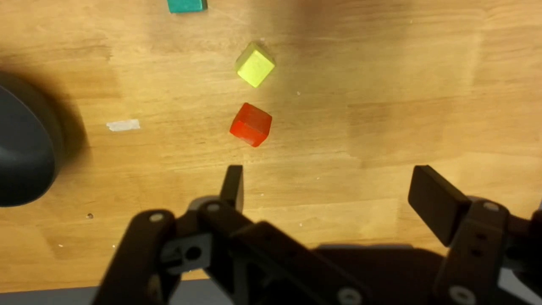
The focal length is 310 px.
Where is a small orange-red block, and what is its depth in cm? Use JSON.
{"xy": [251, 125], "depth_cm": 34.0}
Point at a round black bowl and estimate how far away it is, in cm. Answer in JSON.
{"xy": [31, 130], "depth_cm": 39.0}
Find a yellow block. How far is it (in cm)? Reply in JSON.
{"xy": [255, 65], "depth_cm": 32.7}
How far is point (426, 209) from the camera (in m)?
0.14
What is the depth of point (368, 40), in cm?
34.5
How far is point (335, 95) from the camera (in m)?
0.37
